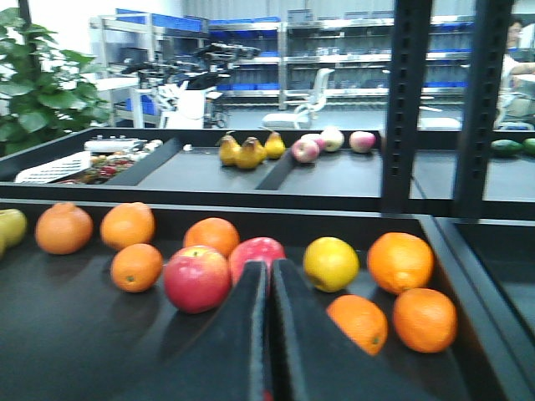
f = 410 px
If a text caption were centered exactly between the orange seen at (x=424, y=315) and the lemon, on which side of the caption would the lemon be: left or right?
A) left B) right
A) left
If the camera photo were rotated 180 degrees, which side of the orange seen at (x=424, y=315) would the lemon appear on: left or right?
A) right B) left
A) right
